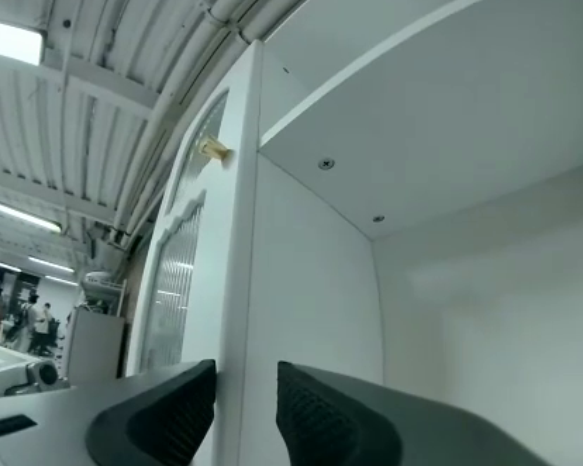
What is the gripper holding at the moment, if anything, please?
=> Nothing, it appears empty.
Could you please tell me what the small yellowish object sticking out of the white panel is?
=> It is a knob on the cabinet door.
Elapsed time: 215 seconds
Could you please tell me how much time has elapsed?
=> 215 seconds
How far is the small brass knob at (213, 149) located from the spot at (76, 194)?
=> Looks like 3.24 m.
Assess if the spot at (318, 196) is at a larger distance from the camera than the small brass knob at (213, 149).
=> Yes
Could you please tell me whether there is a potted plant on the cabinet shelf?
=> No, there is no potted plant visible on the shelf.
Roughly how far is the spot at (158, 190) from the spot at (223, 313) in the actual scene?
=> It's about 1.82 m.
